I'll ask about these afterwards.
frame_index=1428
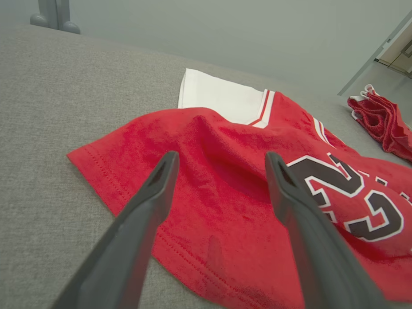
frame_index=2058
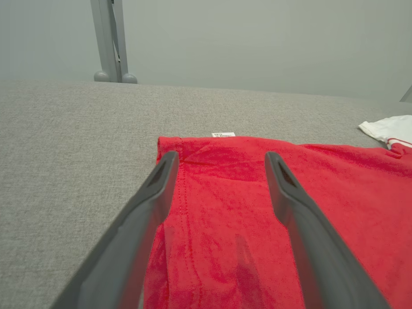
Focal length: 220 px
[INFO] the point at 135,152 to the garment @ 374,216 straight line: 20.7 cm
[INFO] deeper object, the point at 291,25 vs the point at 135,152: the point at 291,25
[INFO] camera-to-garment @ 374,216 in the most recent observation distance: 16.9 cm
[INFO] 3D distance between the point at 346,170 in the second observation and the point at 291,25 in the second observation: 49.6 cm
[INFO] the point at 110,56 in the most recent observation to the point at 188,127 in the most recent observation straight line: 43.8 cm
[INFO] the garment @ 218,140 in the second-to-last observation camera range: 17.2 cm
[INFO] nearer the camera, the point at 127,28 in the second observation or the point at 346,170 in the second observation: the point at 346,170 in the second observation
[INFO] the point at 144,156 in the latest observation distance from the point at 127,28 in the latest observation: 45.9 cm
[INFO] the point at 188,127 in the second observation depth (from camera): 23.3 cm
